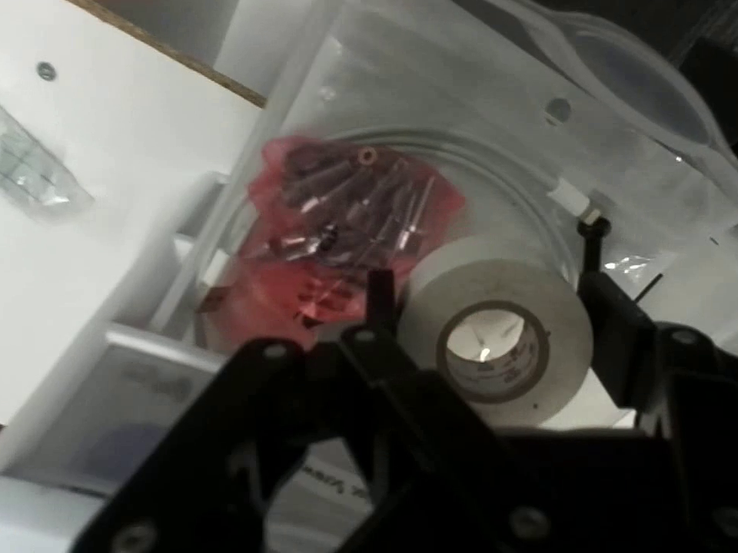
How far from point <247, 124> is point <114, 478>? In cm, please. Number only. 15.6
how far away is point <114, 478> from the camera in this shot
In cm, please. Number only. 15.2
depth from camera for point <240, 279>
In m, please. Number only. 0.212
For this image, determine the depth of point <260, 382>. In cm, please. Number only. 10.4
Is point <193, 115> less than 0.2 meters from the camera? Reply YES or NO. NO
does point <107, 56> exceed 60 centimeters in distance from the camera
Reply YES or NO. NO
